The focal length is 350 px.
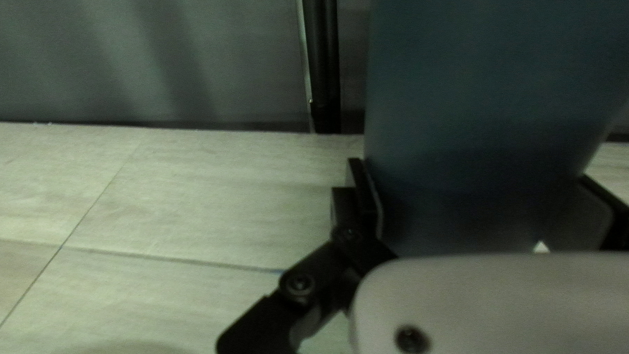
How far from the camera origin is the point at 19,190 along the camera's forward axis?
322 mm

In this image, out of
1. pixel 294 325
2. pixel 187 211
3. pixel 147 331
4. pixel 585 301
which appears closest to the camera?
pixel 585 301

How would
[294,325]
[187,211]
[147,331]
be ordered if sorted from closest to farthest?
[294,325]
[147,331]
[187,211]

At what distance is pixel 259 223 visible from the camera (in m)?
0.279

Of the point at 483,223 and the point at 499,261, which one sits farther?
the point at 483,223

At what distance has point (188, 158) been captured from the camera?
336 mm

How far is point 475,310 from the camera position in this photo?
0.233 ft

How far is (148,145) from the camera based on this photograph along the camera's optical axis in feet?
1.155

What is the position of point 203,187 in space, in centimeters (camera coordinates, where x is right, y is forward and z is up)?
(-9.5, 30.9, -1.1)

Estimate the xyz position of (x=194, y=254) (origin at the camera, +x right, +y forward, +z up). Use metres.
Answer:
(-0.089, 0.264, -0.059)

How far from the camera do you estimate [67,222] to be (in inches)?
11.54

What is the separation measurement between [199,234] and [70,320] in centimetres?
9.7

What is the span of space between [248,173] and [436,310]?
10.26 inches

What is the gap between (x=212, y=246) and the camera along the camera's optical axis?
10.55 inches

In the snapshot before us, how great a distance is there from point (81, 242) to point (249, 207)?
0.134 metres

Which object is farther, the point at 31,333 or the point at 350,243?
the point at 31,333

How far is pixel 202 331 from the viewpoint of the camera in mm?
225

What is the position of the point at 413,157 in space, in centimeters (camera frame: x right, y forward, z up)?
(3.1, 10.7, 0.5)

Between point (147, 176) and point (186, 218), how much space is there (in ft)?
0.228

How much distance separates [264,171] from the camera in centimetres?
31.7

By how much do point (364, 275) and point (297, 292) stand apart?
0.019 metres

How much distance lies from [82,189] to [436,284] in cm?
33.5
